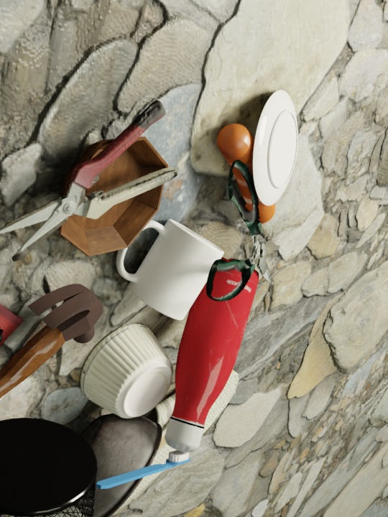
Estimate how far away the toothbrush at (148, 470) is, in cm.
74.0
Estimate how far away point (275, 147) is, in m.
0.772
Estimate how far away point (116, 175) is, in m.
0.640
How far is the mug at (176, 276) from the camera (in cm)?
73.8
